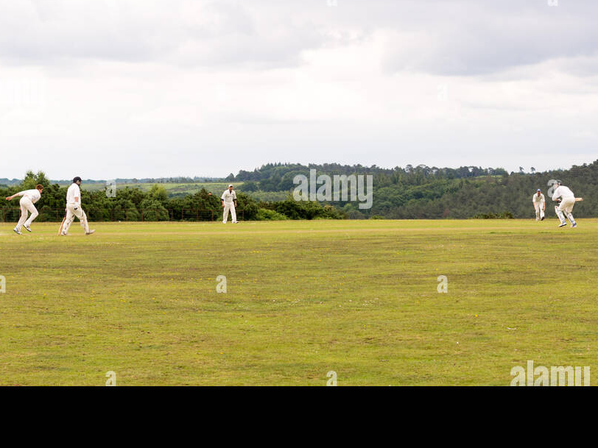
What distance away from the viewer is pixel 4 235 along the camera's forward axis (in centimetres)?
3884

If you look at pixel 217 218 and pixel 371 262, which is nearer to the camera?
pixel 371 262

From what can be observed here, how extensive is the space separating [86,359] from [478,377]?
13.6 feet

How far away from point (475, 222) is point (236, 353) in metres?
44.6

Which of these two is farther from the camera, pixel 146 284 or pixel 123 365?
pixel 146 284

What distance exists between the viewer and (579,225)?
44.8 m

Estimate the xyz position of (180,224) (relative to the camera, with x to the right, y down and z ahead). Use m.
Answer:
(-6.65, 0.00, 54.61)

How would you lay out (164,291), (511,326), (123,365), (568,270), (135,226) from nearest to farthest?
1. (123,365)
2. (511,326)
3. (164,291)
4. (568,270)
5. (135,226)

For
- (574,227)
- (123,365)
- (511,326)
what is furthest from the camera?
(574,227)

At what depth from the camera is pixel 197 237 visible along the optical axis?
36.0m

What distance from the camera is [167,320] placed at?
44.4 ft

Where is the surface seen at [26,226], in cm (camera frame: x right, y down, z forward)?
(-1115, 9, 3985)

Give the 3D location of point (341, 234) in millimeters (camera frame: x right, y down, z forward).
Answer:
(1705, 415, 38746)

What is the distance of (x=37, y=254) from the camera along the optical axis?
87.7 ft

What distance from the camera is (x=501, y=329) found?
12.3 meters

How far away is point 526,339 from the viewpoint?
1140 centimetres

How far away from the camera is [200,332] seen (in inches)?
486

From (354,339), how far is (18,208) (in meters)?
51.9

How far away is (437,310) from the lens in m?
14.2

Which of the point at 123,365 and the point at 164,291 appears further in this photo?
the point at 164,291

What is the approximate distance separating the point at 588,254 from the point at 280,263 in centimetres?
829
